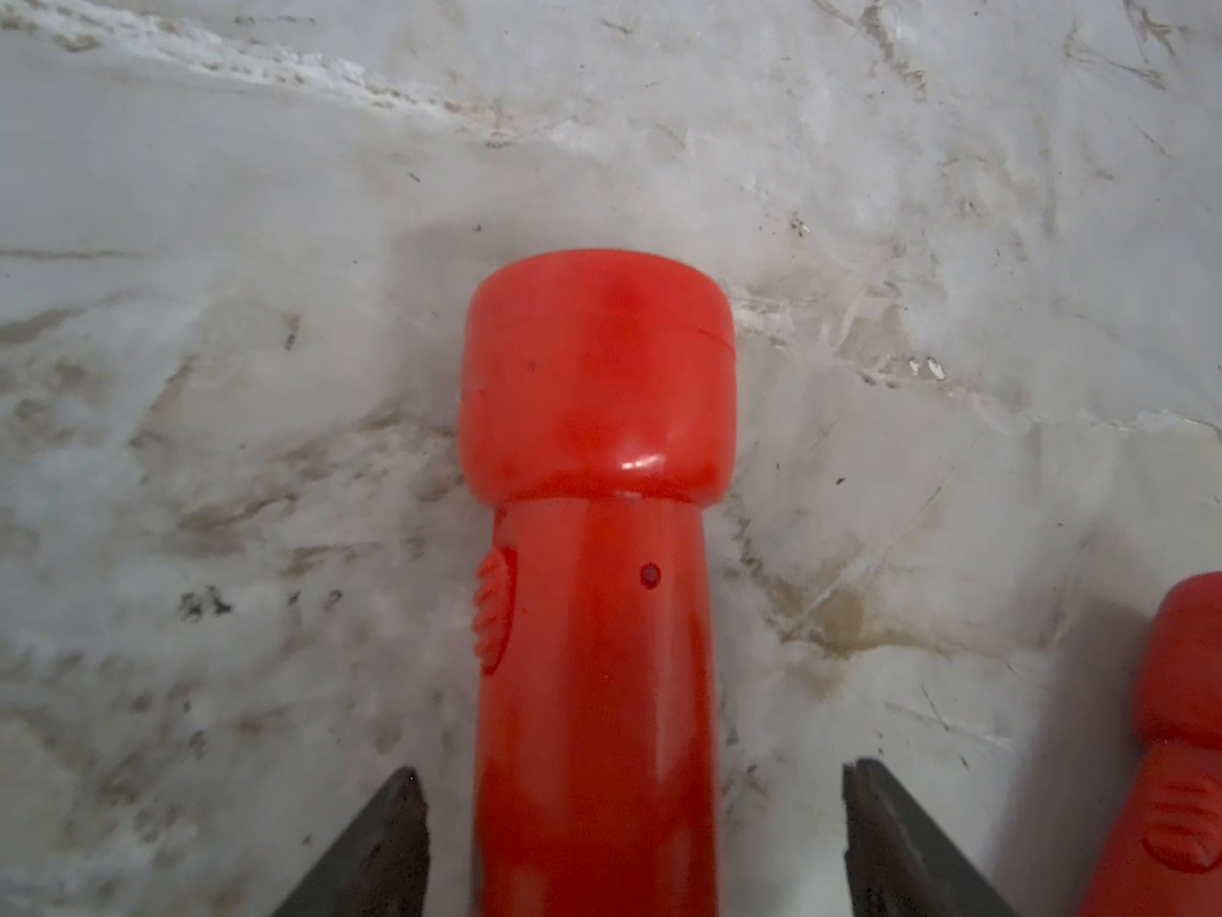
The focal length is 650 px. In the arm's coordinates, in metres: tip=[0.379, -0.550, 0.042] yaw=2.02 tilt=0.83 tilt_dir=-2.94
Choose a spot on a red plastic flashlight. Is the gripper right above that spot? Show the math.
Red plastic flashlight: at (595, 631)
Spot straight below the gripper: (634, 797)
Error right in the image: about -0.010 m
Error up in the image: about 0.021 m
Image right, in the arm's axes = (cos(yaw), sin(yaw)) = (cos(2.02), sin(2.02)) = (-0.434, 0.901)
Image up, in the arm's axes = (-sin(yaw), cos(yaw)) = (-0.901, -0.434)
Move = error right * image right + error up * image up = -0.010 * (-0.434, 0.901) + 0.021 * (-0.901, -0.434) = (-0.015, -0.018) m
Target = tip + move = (0.379, -0.550) + (-0.015, -0.018) = (0.364, -0.568) m
Length of the move = sqrt((-0.015)^2 + (-0.018)^2) = 0.023 m
Lined up (within 0.02 m)? 0.023 >= 0.02, so no
